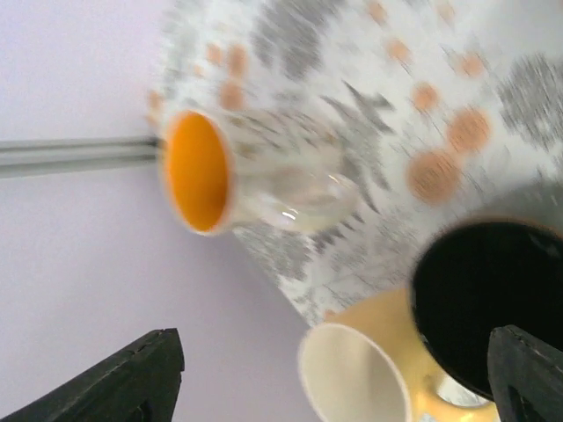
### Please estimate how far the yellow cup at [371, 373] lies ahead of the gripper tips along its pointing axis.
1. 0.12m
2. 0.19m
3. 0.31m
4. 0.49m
1

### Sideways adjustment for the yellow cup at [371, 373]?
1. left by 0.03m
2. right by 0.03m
2

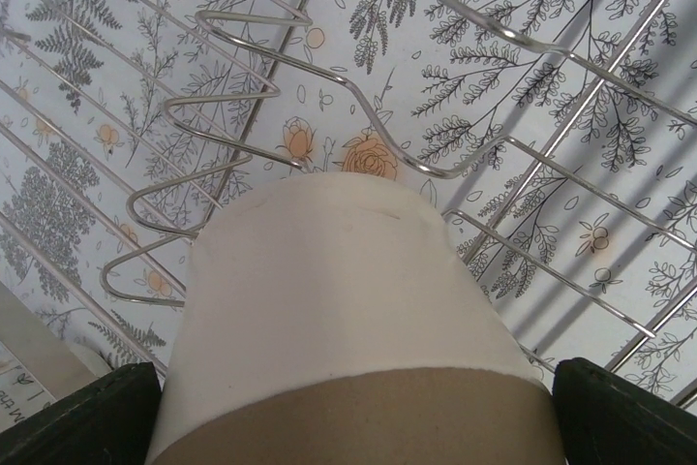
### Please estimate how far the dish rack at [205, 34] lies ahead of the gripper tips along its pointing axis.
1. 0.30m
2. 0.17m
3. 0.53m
2

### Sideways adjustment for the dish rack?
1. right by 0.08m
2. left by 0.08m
2

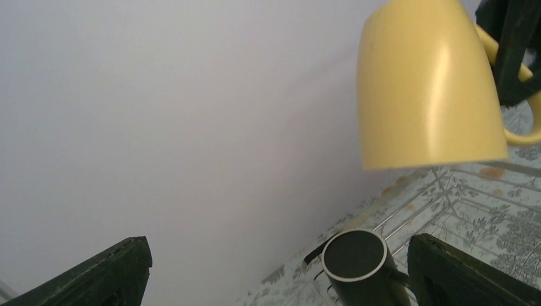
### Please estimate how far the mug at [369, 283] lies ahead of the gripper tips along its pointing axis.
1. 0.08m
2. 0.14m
2

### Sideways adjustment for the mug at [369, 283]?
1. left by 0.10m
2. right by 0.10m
2

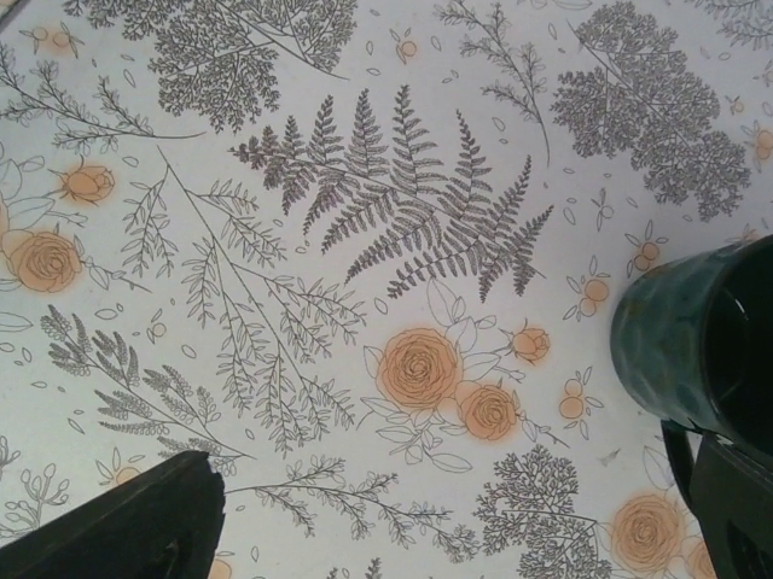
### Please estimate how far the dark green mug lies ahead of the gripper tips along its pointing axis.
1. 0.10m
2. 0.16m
2

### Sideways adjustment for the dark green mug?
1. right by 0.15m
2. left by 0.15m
1

